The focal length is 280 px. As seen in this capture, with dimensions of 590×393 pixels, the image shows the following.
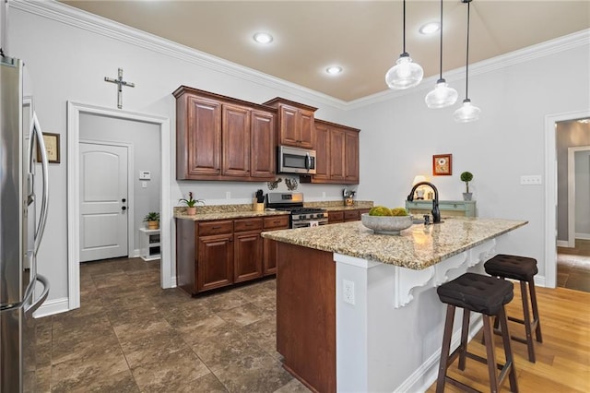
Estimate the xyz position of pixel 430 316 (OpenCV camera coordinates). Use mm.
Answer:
(871, 776, 1822)

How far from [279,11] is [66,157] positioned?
2.53m

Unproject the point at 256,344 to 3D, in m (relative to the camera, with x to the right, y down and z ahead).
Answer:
(-0.29, 1.13, 2.16)

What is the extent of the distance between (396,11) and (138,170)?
4.82 m

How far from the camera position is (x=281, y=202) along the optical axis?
439 centimetres

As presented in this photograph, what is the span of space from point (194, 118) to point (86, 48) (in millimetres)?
1197

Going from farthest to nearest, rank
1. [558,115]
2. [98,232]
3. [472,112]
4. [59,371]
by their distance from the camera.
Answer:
1. [98,232]
2. [558,115]
3. [472,112]
4. [59,371]

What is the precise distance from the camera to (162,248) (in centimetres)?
343

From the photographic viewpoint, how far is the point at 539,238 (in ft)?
11.4

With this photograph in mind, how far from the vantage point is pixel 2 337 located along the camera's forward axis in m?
1.07

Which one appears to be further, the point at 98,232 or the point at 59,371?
the point at 98,232

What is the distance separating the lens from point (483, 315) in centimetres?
145

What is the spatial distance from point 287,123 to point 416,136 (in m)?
2.16

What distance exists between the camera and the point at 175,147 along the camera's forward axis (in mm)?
3467

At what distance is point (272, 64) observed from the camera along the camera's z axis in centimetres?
391

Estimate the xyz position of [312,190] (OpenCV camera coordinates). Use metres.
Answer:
(0.33, -0.11, 5.13)

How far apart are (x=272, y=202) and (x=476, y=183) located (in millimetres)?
2936

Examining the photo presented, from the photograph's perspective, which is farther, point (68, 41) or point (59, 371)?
point (68, 41)

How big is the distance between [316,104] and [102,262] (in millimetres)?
4597

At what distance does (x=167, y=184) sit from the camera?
341 cm

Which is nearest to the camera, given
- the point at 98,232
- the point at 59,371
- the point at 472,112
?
the point at 59,371

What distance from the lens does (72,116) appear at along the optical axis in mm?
2791

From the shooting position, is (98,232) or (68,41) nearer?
(68,41)
